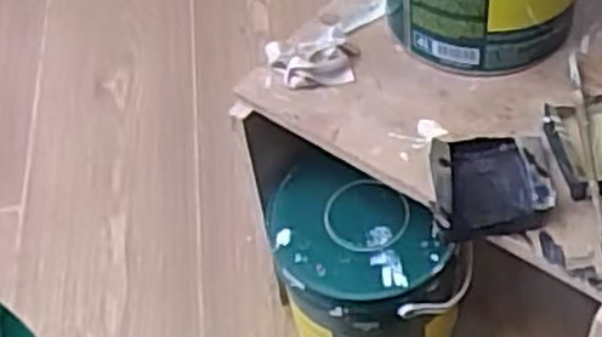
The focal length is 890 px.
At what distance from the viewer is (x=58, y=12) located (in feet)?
4.11

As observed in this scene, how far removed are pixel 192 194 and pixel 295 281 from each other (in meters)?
0.33

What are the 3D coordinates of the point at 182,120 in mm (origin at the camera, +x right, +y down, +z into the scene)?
(-142, -60, 1109)

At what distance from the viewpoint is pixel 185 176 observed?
1062 mm

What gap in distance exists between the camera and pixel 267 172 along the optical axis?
2.678ft

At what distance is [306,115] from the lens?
69.6cm

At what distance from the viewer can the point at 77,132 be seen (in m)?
1.11

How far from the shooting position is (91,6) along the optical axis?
1.26 m

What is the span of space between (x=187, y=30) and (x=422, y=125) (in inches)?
24.07

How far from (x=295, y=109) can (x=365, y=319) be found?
0.19 m

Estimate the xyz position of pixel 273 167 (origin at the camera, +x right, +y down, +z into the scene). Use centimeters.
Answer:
(-2.4, -0.1, 81.9)

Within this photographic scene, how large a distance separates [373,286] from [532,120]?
19.2 centimetres

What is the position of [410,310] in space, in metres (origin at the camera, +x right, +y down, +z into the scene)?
(0.092, 0.118, 0.741)

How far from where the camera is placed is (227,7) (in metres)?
1.22

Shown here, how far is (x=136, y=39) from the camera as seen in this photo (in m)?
1.21

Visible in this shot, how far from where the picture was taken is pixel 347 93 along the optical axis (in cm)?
70.6

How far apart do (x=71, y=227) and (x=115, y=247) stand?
60 millimetres
